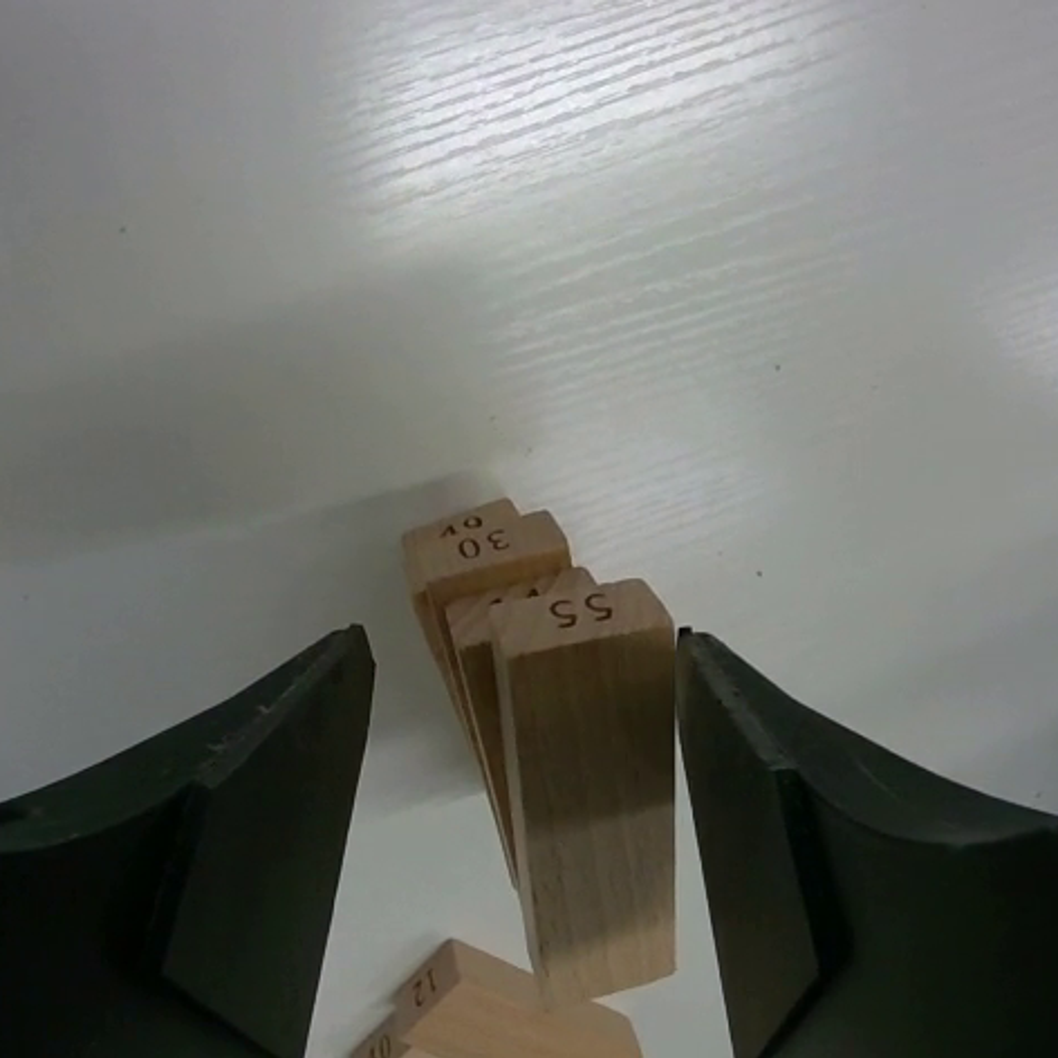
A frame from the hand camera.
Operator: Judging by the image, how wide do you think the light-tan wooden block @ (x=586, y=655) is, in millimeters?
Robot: Approximately 25 millimeters.
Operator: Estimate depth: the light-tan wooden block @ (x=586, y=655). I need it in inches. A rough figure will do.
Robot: Close to 5 inches.
